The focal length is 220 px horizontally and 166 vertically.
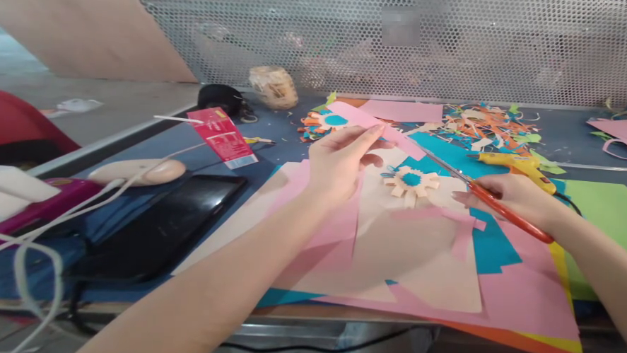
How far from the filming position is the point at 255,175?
1.354ft

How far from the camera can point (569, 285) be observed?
17.0 centimetres

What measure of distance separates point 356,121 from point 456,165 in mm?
212

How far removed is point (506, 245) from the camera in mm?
214

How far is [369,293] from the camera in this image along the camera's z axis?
23.2cm

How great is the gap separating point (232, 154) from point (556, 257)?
468 millimetres

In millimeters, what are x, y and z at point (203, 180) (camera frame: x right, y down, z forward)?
(-144, 2, 417)

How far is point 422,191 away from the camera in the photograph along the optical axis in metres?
0.30

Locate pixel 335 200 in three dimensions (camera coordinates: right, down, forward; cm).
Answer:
(2.2, 3.1, 23.4)

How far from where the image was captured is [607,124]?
315 millimetres

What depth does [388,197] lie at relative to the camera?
31.0 centimetres

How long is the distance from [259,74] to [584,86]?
0.82 metres

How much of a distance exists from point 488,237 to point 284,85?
0.56 metres

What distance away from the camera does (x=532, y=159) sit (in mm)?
275

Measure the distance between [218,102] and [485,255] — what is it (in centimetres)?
61.7

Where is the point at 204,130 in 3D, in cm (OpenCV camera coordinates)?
(-13.6, -8.5, 37.5)

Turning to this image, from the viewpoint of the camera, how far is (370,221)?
11.36 inches

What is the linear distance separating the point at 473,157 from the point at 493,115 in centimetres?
22.3
